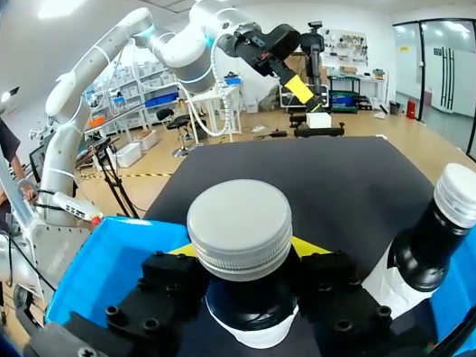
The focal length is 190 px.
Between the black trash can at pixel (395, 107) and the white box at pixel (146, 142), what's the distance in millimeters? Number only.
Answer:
4857
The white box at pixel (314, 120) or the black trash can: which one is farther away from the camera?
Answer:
black trash can
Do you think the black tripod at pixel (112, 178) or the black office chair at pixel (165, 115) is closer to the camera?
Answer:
black tripod
